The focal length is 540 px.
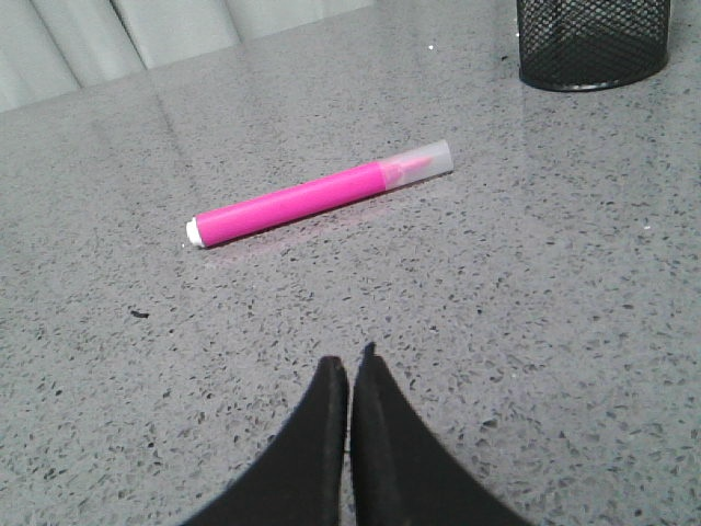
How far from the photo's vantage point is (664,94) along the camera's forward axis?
0.909ft

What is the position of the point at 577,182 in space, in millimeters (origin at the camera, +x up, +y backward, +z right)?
(25, -235, 98)

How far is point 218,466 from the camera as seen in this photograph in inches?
6.37

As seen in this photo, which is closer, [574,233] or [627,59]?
[574,233]

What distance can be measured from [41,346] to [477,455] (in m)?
0.186

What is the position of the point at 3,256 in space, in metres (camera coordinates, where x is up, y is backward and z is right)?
(-0.009, -0.309, -0.197)

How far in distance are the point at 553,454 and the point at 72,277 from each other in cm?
23.4

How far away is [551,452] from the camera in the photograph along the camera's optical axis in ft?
0.465

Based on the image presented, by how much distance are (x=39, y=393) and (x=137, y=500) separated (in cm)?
7.6

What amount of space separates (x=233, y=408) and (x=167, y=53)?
1.691 ft

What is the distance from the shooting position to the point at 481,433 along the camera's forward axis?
0.151 m

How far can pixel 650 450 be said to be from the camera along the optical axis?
0.445 ft

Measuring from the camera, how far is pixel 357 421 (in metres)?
0.097

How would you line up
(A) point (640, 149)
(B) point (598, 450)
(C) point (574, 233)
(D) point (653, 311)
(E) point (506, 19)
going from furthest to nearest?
(E) point (506, 19) > (A) point (640, 149) > (C) point (574, 233) > (D) point (653, 311) > (B) point (598, 450)

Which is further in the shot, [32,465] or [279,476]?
[32,465]

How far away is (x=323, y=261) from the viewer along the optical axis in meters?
0.232

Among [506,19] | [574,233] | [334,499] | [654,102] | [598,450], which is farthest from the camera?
[506,19]

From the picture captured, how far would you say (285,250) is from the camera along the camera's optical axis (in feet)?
0.809

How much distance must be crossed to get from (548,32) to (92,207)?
284 millimetres

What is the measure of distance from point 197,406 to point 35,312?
121 mm

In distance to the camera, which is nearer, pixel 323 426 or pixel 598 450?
pixel 323 426

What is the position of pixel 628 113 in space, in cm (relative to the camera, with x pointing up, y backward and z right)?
(6.4, -27.1, 13.8)

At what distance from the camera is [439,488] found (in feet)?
0.226
